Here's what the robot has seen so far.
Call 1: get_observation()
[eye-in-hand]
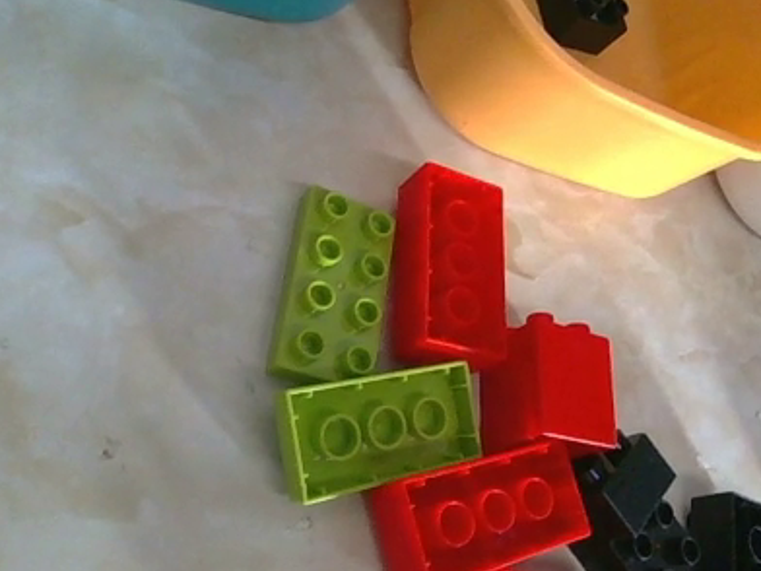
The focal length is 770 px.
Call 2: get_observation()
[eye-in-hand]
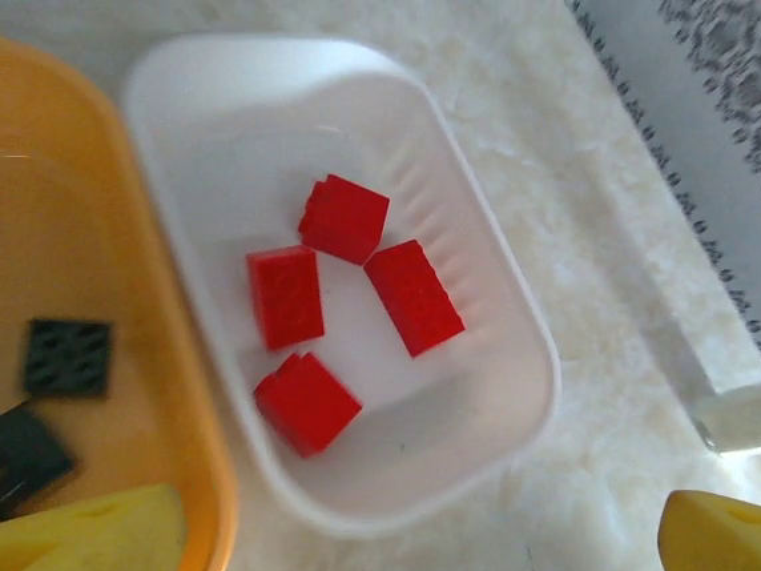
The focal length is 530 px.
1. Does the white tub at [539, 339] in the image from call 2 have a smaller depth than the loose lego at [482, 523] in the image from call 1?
no
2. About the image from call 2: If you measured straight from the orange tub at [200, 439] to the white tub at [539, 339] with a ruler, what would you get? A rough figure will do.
17 cm
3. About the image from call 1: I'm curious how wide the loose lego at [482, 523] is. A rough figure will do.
3 cm
